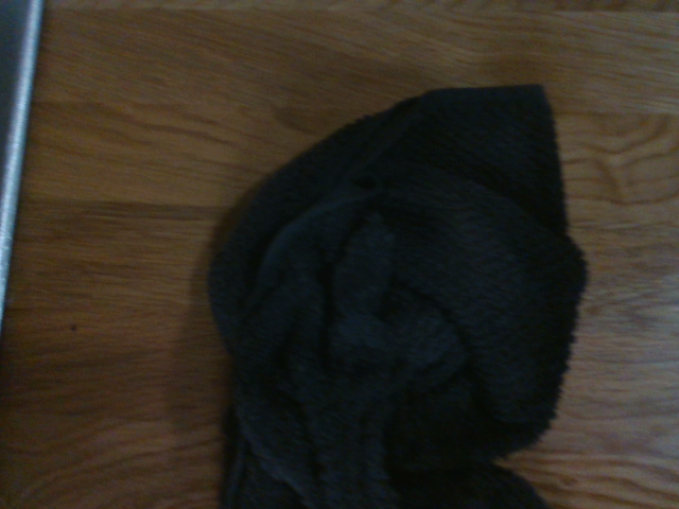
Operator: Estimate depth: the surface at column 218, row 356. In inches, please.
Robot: Around 11.0 in.
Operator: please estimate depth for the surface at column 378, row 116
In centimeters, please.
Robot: 27.8 cm or so.
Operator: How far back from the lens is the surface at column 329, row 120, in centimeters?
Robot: Approximately 29.4 cm.
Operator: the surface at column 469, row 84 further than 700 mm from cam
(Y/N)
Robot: N
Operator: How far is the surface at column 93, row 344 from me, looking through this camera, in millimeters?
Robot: It's roughly 287 mm from the lens.
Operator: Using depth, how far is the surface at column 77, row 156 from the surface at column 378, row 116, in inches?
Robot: I get 5.6 in.
